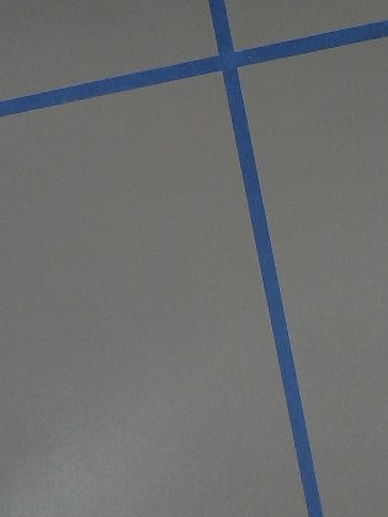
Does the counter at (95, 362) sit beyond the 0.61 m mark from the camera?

no

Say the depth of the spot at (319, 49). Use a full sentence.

The spot at (319, 49) sits 0.358 m from the camera.

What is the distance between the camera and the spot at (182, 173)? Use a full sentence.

Measured from the camera, the spot at (182, 173) is 0.378 m away.

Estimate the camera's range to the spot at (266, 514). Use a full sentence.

From the lens, the spot at (266, 514) is about 0.419 m away.

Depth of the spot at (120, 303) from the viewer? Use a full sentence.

The distance from the camera to the spot at (120, 303) is 0.397 m.

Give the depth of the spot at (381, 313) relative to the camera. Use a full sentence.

The spot at (381, 313) is at a depth of 0.387 m.

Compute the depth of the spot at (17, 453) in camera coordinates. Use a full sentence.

Measured from the camera, the spot at (17, 453) is 0.424 m away.

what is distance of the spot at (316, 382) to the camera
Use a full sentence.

Relative to the camera, the spot at (316, 382) sits at a depth of 0.398 m.

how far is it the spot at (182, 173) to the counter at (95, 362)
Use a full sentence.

Between the spot at (182, 173) and the counter at (95, 362), the distance is 0.145 m.

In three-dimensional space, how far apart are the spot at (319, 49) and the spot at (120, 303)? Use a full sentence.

As the crow flies, the spot at (319, 49) to the spot at (120, 303) is 0.214 m.

